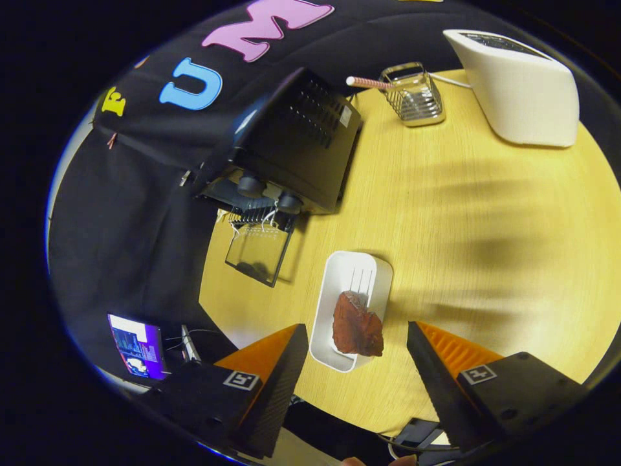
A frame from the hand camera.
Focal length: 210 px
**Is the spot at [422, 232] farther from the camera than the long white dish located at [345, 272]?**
no

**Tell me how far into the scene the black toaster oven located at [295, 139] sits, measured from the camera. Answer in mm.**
around 262mm

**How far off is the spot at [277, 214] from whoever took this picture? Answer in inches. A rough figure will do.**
around 14in

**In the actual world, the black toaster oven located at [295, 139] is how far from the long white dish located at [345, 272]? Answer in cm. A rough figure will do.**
around 22cm

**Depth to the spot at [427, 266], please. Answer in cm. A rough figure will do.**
around 21cm

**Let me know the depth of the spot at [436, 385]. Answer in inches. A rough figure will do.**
around 2in

